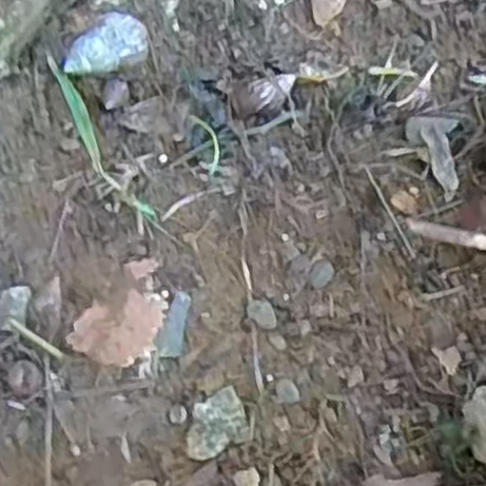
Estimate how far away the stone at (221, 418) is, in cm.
50.7
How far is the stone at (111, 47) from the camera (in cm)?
56.0
